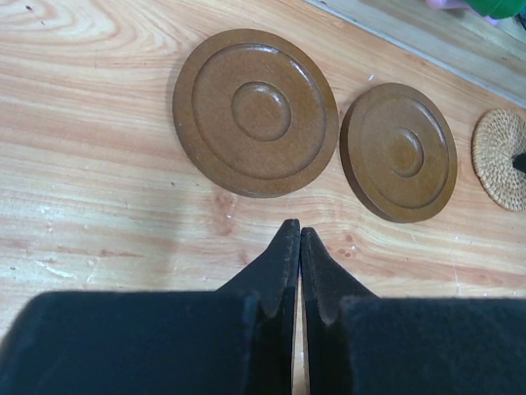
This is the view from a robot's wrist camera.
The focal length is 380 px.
what depth is the tan woven coaster near (x=504, y=136) at
Approx. 36.1 cm.
what depth is the dark brown coaster near (x=257, y=116) at
Approx. 24.3 cm.
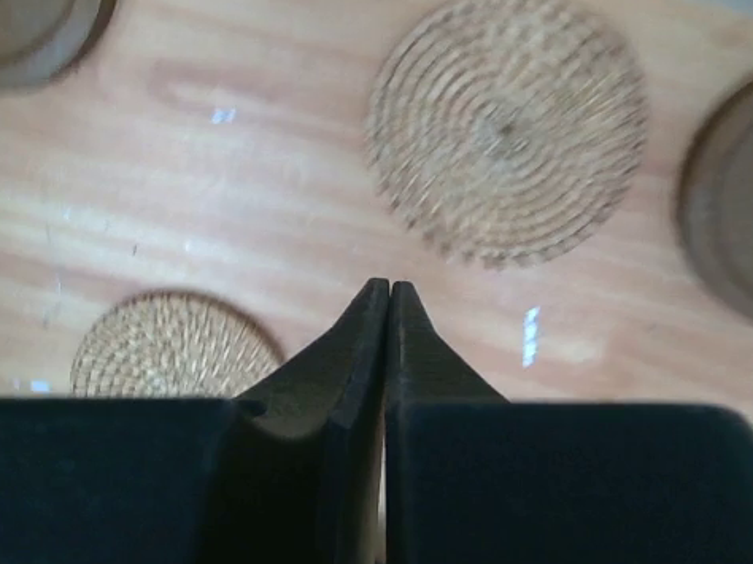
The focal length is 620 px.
what depth is the tan woven coaster near (x=507, y=116) at
Approx. 23.8 cm.
